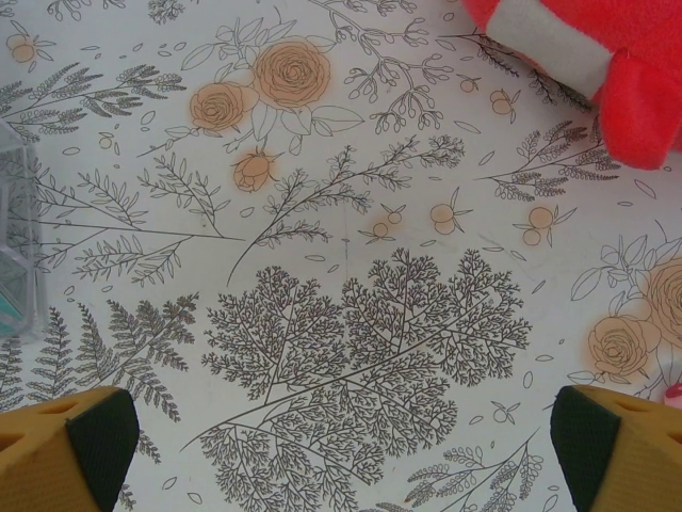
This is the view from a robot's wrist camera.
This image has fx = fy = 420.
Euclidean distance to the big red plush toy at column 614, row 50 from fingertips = 17.3 cm.
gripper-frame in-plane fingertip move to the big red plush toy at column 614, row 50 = Right: 10.7 cm, then up: 7.2 cm.
